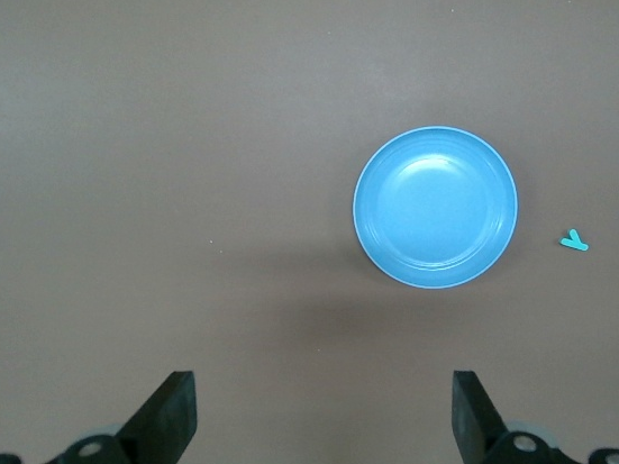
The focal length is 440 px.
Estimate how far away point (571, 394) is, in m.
0.576
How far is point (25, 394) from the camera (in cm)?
61.1
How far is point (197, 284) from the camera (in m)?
0.577
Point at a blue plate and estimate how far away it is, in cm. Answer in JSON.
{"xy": [435, 194], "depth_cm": 54.1}
